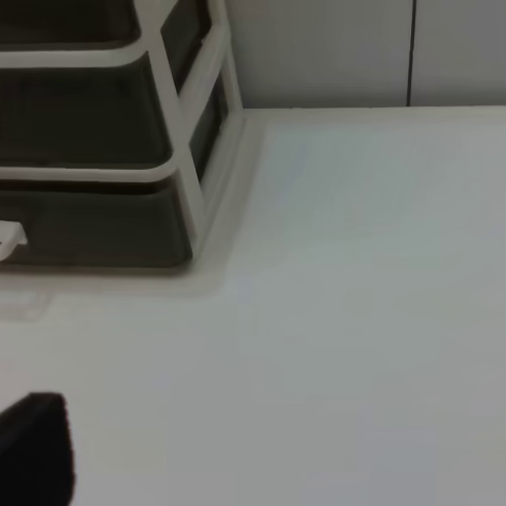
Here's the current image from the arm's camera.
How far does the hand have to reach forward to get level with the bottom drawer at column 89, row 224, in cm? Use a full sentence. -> The approach-axis offset between the TCP and the bottom drawer at column 89, row 224 is 35.1 cm.
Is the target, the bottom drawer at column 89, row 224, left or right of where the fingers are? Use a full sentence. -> In the photo, the bottom drawer at column 89, row 224 is found to the left of the gripper.
